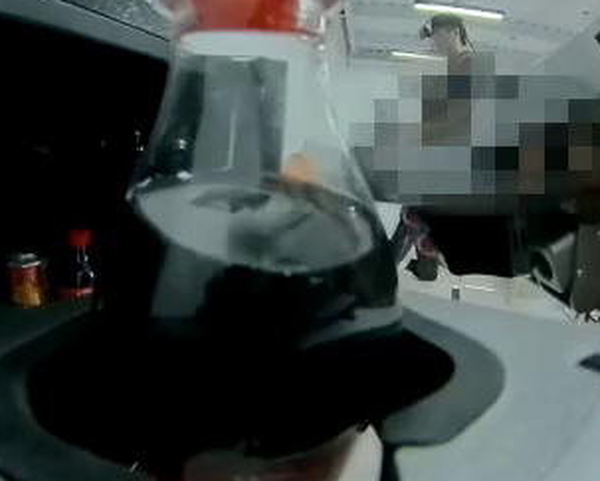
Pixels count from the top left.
- From the camera, how far is the spot at (86, 246) in m?
- roughly 0.311 meters
- Estimate the camera's range to the small red-capped bottle at (76, 262). In m, please.
- roughly 0.309 meters
- what depth is the can at (22, 278) at
In m, please.
- roughly 0.298 meters
- If you measured straight from the small red-capped bottle at (76, 262) to the can at (22, 278) with a ruler, what would you get in m?
- roughly 0.087 meters
- Need to know the nearer one: the spot at (42, 22) or the spot at (113, 40).
- the spot at (42, 22)
